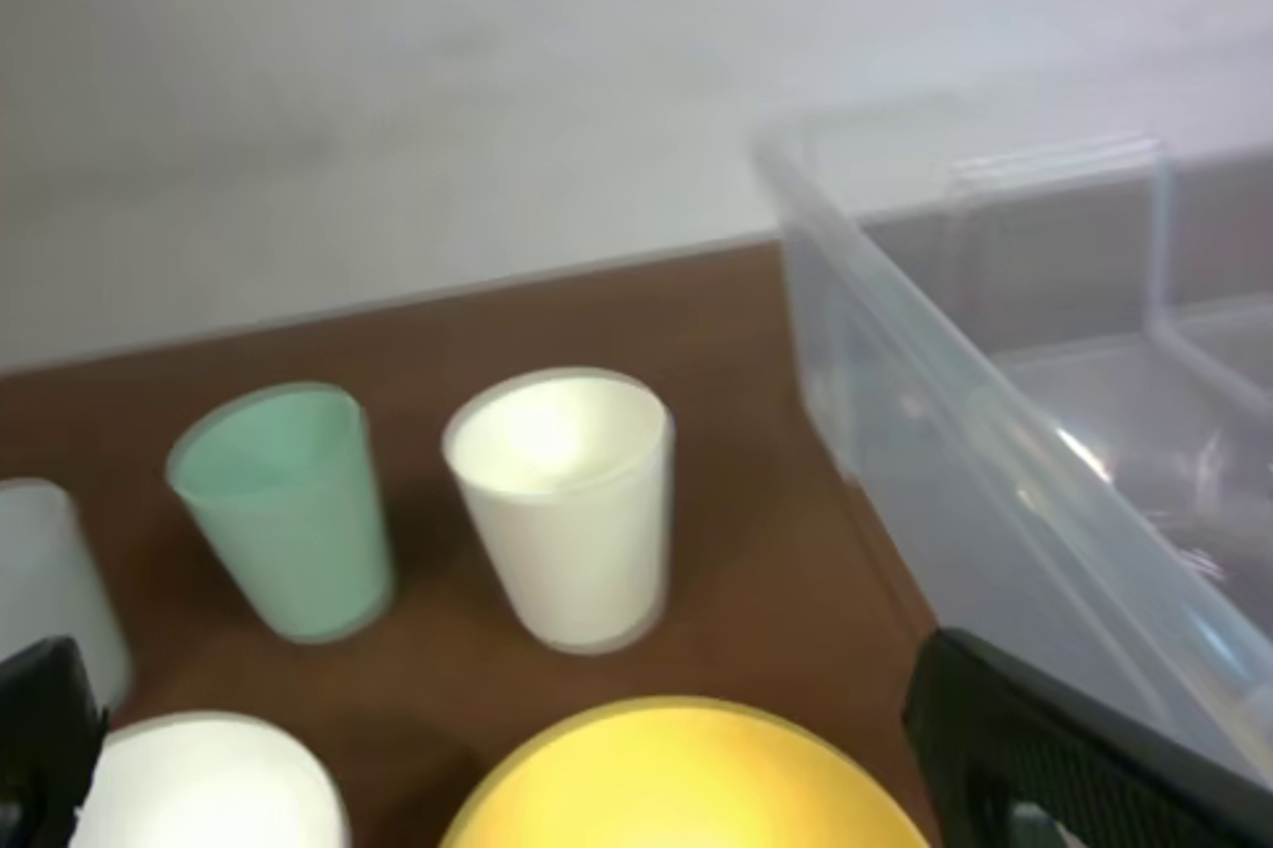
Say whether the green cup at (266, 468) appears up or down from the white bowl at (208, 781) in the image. up
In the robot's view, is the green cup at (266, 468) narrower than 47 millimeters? no
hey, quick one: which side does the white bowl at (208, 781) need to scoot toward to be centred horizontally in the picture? right
